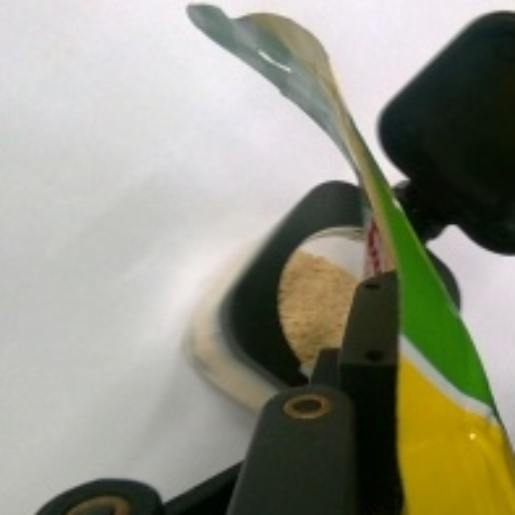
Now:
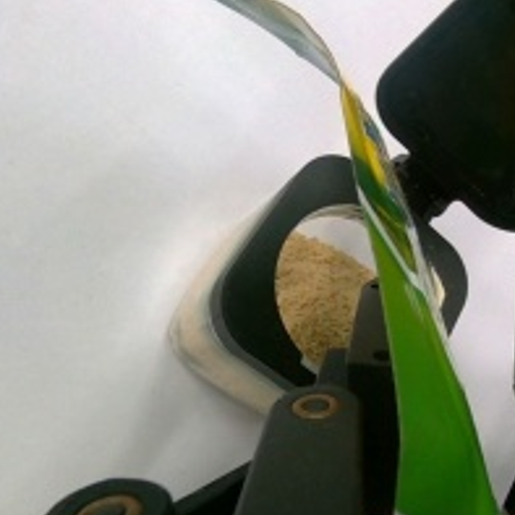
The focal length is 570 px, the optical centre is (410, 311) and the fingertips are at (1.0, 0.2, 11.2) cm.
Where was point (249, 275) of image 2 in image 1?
[257, 289]
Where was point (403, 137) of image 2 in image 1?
[404, 166]
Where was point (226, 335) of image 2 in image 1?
[234, 343]
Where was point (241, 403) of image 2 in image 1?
[248, 408]
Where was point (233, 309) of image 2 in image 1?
[241, 320]
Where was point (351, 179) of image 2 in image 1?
[356, 202]
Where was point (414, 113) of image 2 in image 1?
[412, 145]
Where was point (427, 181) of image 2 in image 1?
[425, 206]
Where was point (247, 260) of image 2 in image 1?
[256, 274]
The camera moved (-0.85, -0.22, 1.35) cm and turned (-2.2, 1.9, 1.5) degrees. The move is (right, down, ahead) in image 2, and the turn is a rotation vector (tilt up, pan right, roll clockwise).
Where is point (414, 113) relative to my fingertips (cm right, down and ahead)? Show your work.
Match in image 1: (412, 145)
Lens distortion: small
With the camera's turn undone = (412, 145) rotated by (2.2, -1.9, -1.5) degrees = (388, 121)
Shift in x = 388 − 414 = -26 px
Pixels from centre = 388 − 410 = -22 px
Depth = (focal length × move right − pixels from centre × move ahead) ÷ shift = (570 × (-0.85) − (-22) × 1.35) ÷ (-26) = (-484.5 − (-29.7)) ÷ (-26) = -454.8 ÷ (-26) = 17.5 cm
Right of the camera = (x − centre x) × depth ÷ focal length = (414 − 410) × 17.5 ÷ 570 = 0.1 cm
Down from the camera = (y − centre y) × depth ÷ focal length = (113 − 311) × 17.5 ÷ 570 = -6.1 cm
From the fingertips = (right, down, depth) − fingertips = (0.1, -6.1, 17.5) − (1.0, 0.2, 11.2) = (-0.9, -6.3, 6.3) cm
If I closed now, would that point be between the fingertips? no
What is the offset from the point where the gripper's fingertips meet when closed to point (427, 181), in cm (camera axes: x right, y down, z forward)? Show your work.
Match in image 1: (425, 206)
Lens distortion: small
With the camera's turn undone = (425, 206) rotated by (2.2, -1.9, -1.5) degrees = (403, 183)
Shift in x = 403 − 427 = -24 px
Pixels from centre = 403 − 410 = -7 px
Depth = (focal length × move right − pixels from centre × move ahead) ÷ shift = (570 × (-0.85) − (-7) × 1.35) ÷ (-24) = (-484.5 − (-9.45)) ÷ (-24) = -475.05 ÷ (-24) = 19.8 cm
Right of the camera = (x − centre x) × depth ÷ focal length = (427 − 410) × 19.8 ÷ 570 = 0.6 cm
Down from the camera = (y − centre y) × depth ÷ focal length = (181 − 311) × 19.8 ÷ 570 = -4.5 cm
From the fingertips = (right, down, depth) − fingertips = (0.6, -4.5, 19.8) − (1.0, 0.2, 11.2) = (-0.4, -4.7, 8.6) cm
If I closed now, would that point be between the fingertips? no
